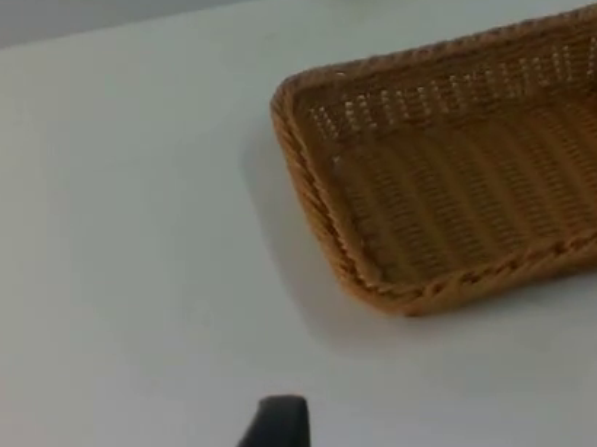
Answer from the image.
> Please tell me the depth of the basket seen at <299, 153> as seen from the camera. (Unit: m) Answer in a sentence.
The range from the camera to the basket seen at <299, 153> is 0.546 m.
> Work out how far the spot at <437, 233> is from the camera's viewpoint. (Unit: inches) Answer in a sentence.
The distance from the camera to the spot at <437, 233> is 21.9 in.
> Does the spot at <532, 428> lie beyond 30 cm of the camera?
yep
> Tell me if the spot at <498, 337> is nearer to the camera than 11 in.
nope
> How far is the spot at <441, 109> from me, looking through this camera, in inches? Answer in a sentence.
The distance from the camera to the spot at <441, 109> is 24.3 in.
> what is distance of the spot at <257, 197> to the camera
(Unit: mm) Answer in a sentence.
The depth of the spot at <257, 197> is 613 mm.
